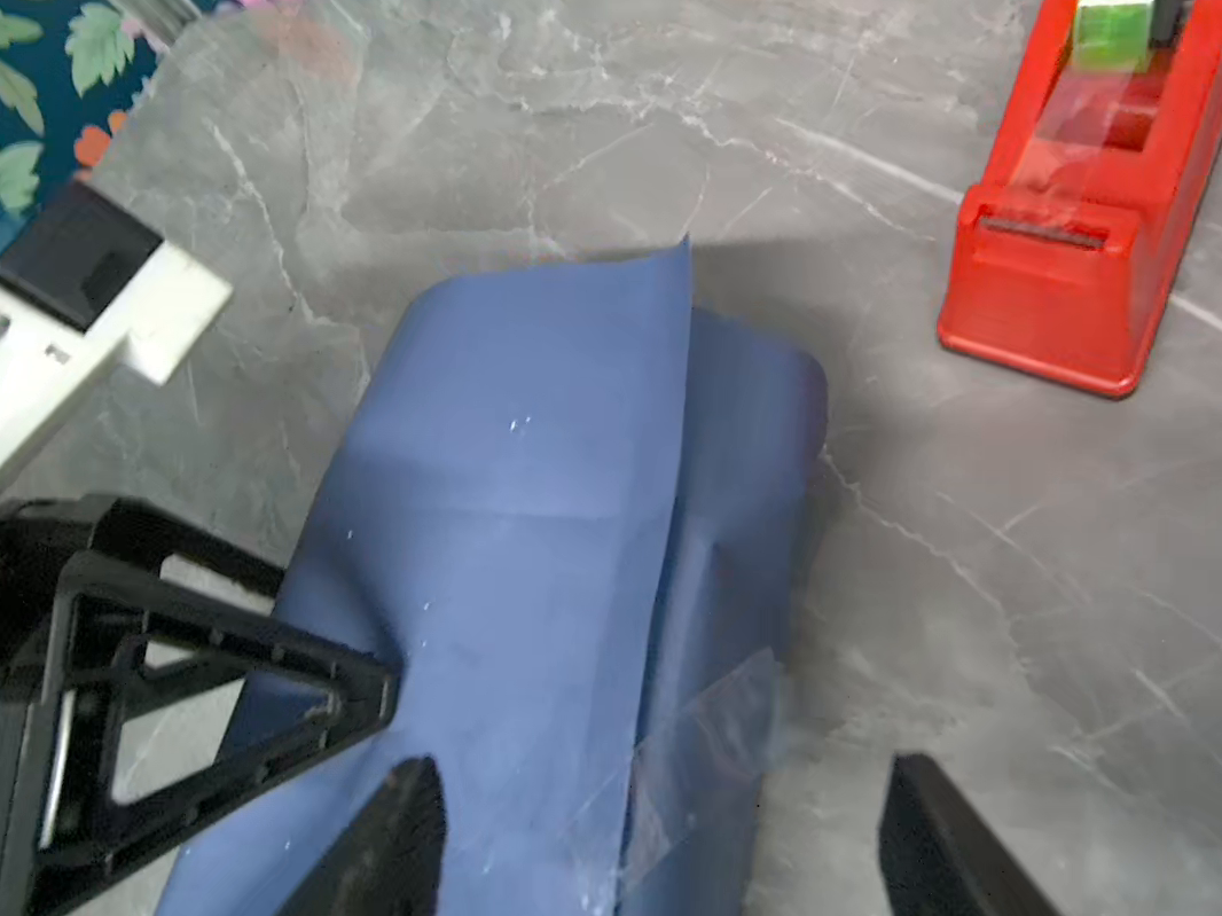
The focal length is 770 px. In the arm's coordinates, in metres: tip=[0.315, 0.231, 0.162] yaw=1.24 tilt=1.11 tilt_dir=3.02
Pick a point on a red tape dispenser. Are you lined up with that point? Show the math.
Red tape dispenser: pixel (1101, 166)
Going straight down, the gripper lands at: (866, 854)
Offset right in the picture ≈ 0.102 m
Offset up in the picture ≈ 0.153 m
Picture right, in the arm's axes = (cos(yaw), sin(yaw)) = (cos(1.24), sin(1.24)) = (0.325, 0.946)
Picture up, in the arm's axes = (-sin(yaw), cos(yaw)) = (-0.946, 0.325)
Move = offset right × picture right + offset up × picture up = 0.102 × (0.325, 0.946) + 0.153 × (-0.946, 0.325) = (-0.112, 0.146) m
Target = tip + move = (0.315, 0.231) + (-0.112, 0.146) = (0.203, 0.377) m
Length of the move = √((-0.112)² + 0.146²) = 0.184 m
Lined up (within 0.02 m)? 0.184 ≥ 0.02, so no
